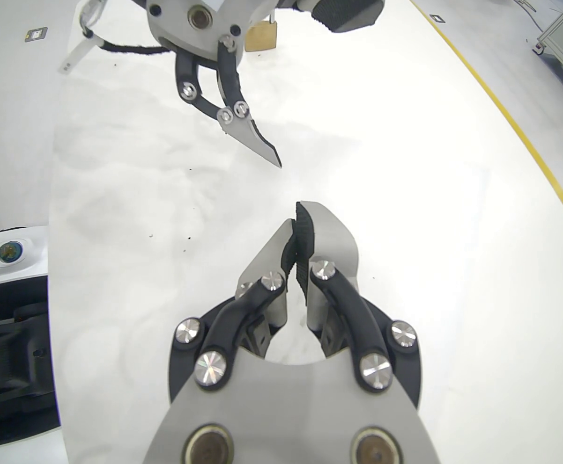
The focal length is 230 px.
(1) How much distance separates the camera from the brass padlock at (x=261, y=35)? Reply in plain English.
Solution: Seen from the camera, the brass padlock at (x=261, y=35) lies at a depth of 0.273m.
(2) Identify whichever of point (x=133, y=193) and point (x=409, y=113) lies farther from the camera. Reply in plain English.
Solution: Of point (x=133, y=193) and point (x=409, y=113), the one sitting further away is point (x=409, y=113).
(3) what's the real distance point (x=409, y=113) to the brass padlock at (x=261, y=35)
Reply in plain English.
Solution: The distance separating point (x=409, y=113) and the brass padlock at (x=261, y=35) is roughly 0.227m.
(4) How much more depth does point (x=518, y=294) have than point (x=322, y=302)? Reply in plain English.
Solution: The depth gap between point (x=322, y=302) and the farther point (x=518, y=294) is 0.124m.
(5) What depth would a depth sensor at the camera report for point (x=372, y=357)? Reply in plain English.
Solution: The camera's distance to point (x=372, y=357) comes out to 0.063m.
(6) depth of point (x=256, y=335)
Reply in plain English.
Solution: From the lens, point (x=256, y=335) is about 0.085m away.
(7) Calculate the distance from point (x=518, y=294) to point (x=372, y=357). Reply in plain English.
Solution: The 3D distance between point (x=518, y=294) and point (x=372, y=357) comes to 0.272m.
